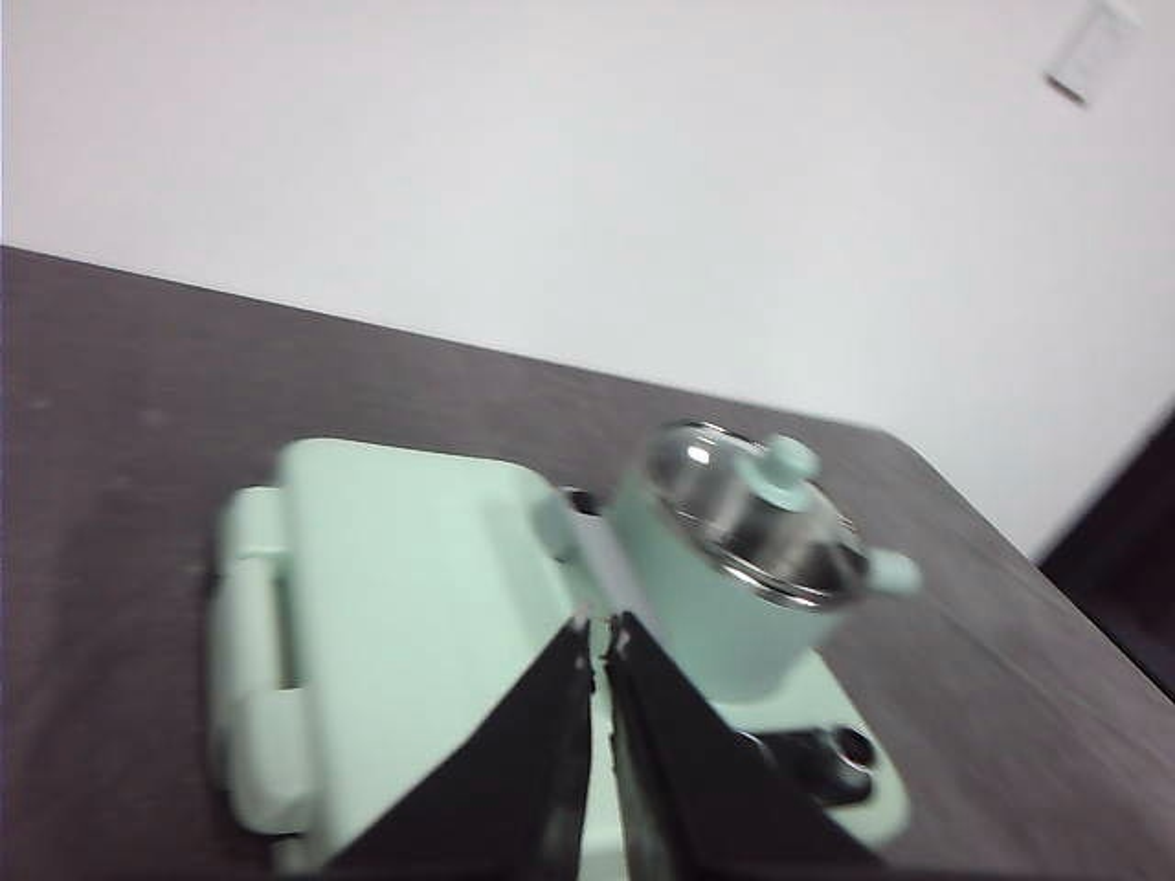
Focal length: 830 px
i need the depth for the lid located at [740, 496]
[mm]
Relative to the camera, the lid located at [740, 496] sits at a depth of 486 mm.
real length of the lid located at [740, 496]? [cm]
The overall length of the lid located at [740, 496] works out to 15 cm.
